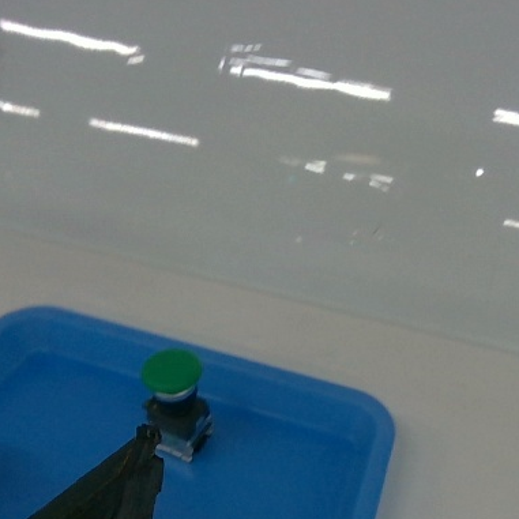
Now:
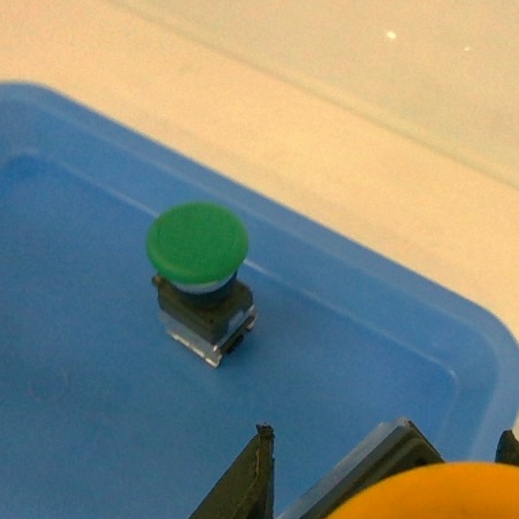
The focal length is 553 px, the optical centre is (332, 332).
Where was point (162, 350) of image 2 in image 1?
hidden
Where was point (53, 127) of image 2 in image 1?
[60, 330]
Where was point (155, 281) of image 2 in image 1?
[145, 406]
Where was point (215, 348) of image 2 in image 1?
[188, 444]
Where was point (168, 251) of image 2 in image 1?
[154, 377]
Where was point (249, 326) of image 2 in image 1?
[209, 431]
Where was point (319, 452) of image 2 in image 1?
[268, 504]
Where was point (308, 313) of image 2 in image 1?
[249, 419]
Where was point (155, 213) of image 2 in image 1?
[135, 374]
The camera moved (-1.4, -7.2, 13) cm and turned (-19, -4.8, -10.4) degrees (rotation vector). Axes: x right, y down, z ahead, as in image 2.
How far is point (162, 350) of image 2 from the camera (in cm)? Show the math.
Match in image 1: hidden, so can't triangulate
Depth by eye ~ 26.2 cm
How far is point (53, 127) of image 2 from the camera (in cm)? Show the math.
Match in image 1: (60, 330)
Lens distortion: small
With the camera's turn undone = (60, 330) rotated by (19, 4.8, 10.4) degrees = (120, 96)
Shift in x = 120 - 53 = 67 px
Pixels from centre = 120 - 332 = -212 px
Depth = (focal length * move right - pixels from centre * move ahead) / shift = (553 * (-1.4) - (-212) * 13) / 67 = (-774.2 - (-2756)) / 67 = 1981.8 / 67 = 29.6 cm
